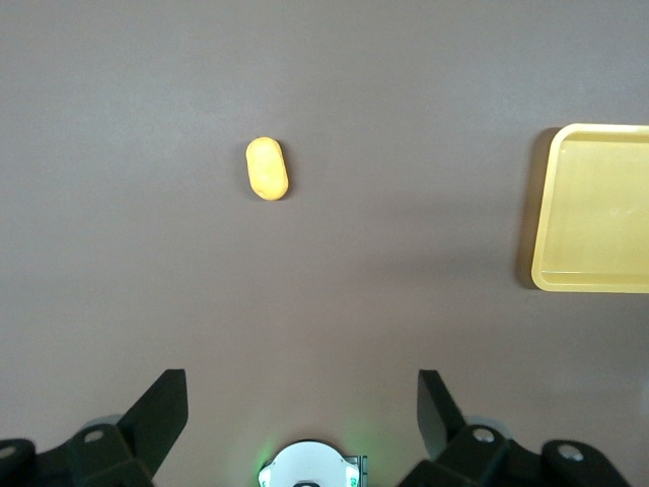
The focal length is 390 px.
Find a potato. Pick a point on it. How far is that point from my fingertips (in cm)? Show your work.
Where the fingertips would meet: at (302, 396), depth ≈ 16.4 cm
Potato: at (267, 168), depth ≈ 53.4 cm
Forward = object depth - fingertip depth = 53.4 - 16.4 = 37.0 cm
Right of the fingertips ≈ -7.2 cm
Down from the fingertips ≈ -16.9 cm
Straight-line distance = √(forward² + right² + down²) = √(37.0² + (-7.2)² + (-16.9)²) = 41.3 cm
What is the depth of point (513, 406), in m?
0.692
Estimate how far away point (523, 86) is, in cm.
58.3
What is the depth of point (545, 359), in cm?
67.4
